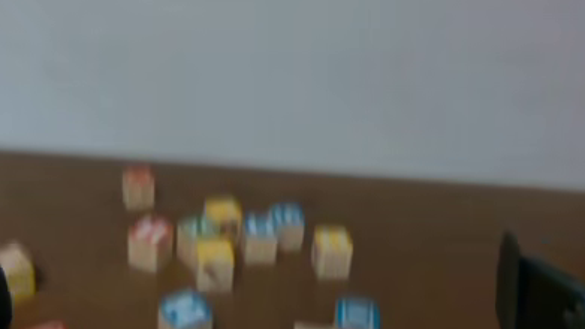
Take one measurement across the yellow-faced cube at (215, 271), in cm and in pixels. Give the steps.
True size ≈ 4.3 cm
Edge pixels: (215, 240), (215, 290)
Size in the image = 290 - 240 = 50 px
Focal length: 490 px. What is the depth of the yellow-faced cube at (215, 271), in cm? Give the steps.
Distance from the camera = focal length · true size / size in the image = 490 · 4.3 / 50 = 42.1 cm
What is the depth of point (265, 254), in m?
0.460
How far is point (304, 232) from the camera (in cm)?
51.6
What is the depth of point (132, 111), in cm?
62.5
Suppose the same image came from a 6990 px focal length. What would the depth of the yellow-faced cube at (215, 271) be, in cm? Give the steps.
Distance from the camera = focal length · true size / size in the image = 6990 · 4.3 / 50 = 601.1 cm
